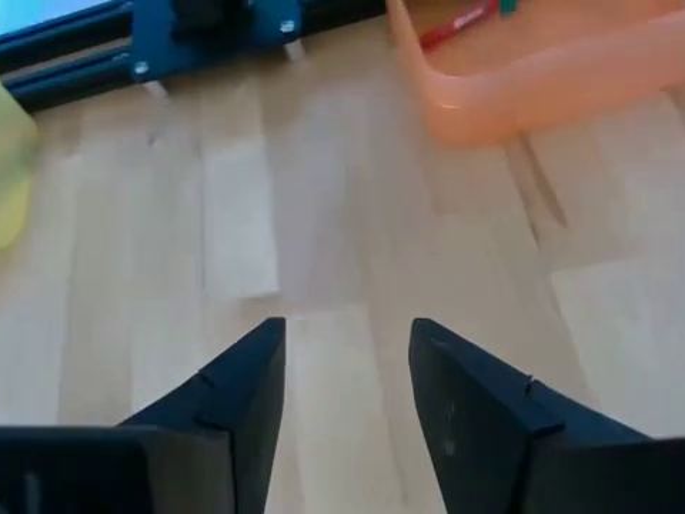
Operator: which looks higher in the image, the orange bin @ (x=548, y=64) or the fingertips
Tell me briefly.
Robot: In the image, the orange bin @ (x=548, y=64) appears higher than the fingertips.
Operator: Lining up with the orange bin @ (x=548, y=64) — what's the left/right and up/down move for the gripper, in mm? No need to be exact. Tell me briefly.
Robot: Adjust 100 mm to the right and 68 mm up.
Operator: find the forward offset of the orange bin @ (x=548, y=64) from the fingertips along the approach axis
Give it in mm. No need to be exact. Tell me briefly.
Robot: Around 134 mm forward.
